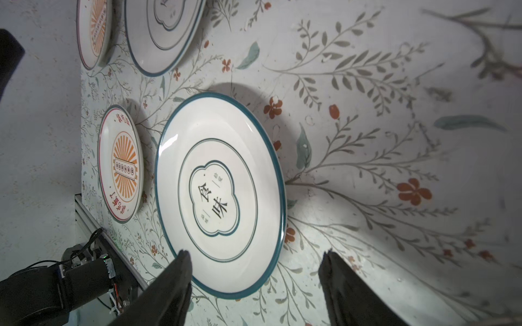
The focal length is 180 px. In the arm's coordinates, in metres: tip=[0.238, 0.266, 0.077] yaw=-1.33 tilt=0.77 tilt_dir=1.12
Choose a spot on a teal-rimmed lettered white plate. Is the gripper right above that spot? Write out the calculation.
Teal-rimmed lettered white plate: pixel (221, 201)
Where the gripper would land: (301, 228)
Error right in the image ≈ -0.079 m
Error up in the image ≈ 0.011 m
Image right, in the arm's axes = (cos(yaw), sin(yaw)) = (cos(-1.33), sin(-1.33)) = (0.238, -0.971)
Image up, in the arm's axes = (-sin(yaw), cos(yaw)) = (0.971, 0.238)
Move = error right × image right + error up × image up = -0.079 × (0.238, -0.971) + 0.011 × (0.971, 0.238) = (-0.008, 0.079) m
Target = tip + move = (0.238, 0.266) + (-0.008, 0.079) = (0.230, 0.345) m
Length of the move = √((-0.008)² + 0.079²) = 0.079 m
Lined up (within 0.02 m)? 0.079 ≥ 0.02, so no
